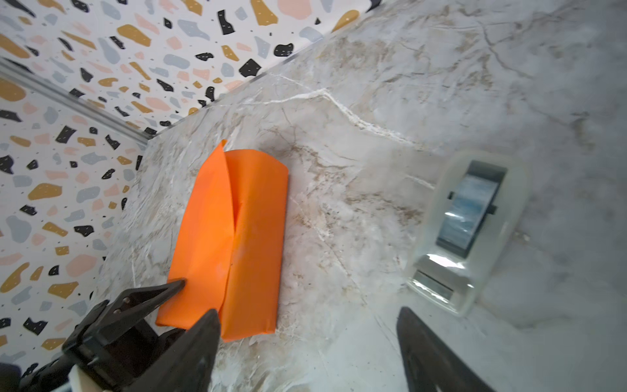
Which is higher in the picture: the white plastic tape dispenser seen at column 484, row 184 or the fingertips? the white plastic tape dispenser seen at column 484, row 184
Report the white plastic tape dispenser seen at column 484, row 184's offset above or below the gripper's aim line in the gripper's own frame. 2.7 centimetres up
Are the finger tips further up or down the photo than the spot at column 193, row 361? up
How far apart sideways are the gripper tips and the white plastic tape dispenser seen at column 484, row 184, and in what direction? 11.8 centimetres to the right
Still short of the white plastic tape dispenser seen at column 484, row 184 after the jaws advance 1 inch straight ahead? yes
